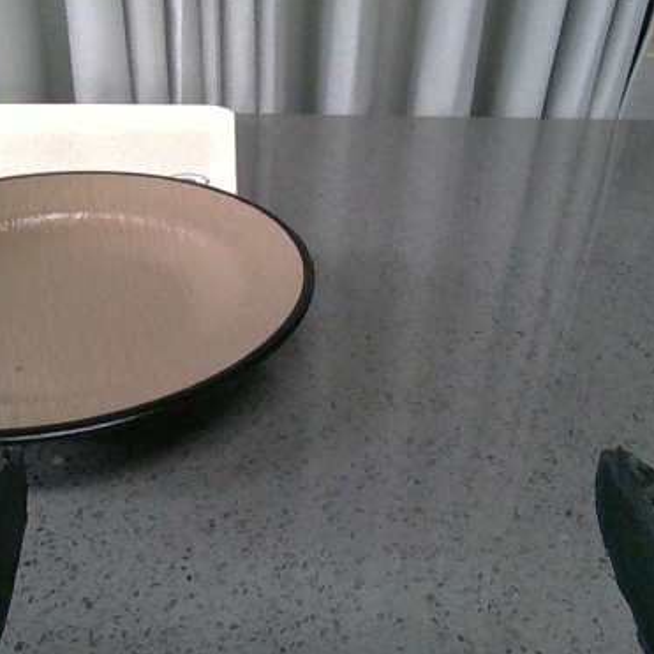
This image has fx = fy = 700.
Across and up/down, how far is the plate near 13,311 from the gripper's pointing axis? 112 mm left, then 91 mm down.
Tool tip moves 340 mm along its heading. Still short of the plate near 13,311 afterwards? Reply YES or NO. NO.
